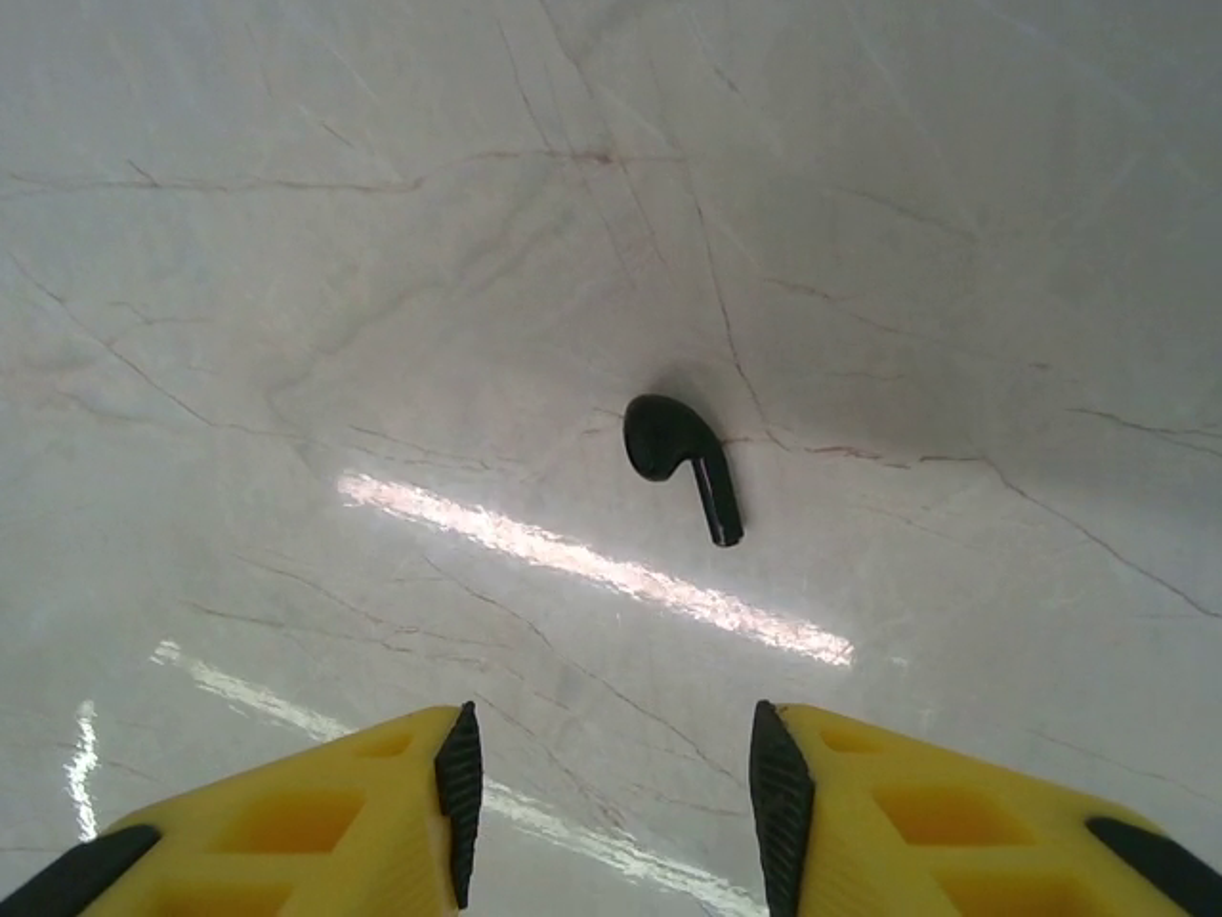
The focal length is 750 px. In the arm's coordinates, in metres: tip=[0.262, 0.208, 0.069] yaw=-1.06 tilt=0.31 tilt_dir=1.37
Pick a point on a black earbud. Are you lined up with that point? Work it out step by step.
Black earbud: pixel (669, 434)
Going straight down, the gripper lands at: (681, 566)
Gap right in the image ≈ -0.001 m
Gap up in the image ≈ 0.028 m
Image right, in the arm's axes = (cos(yaw), sin(yaw)) = (cos(-1.06), sin(-1.06)) = (0.489, -0.872)
Image up, in the arm's axes = (-sin(yaw), cos(yaw)) = (0.872, 0.489)
Move = gap right × image right + gap up × image up = -0.001 × (0.489, -0.872) + 0.028 × (0.872, 0.489) = (0.024, 0.015) m
Goal = tip + move = (0.262, 0.208) + (0.024, 0.015) = (0.286, 0.223) m
Length of the move = √(0.024² + 0.015²) = 0.028 m
Lined up (within 0.02 m)? 0.028 ≥ 0.02, so no
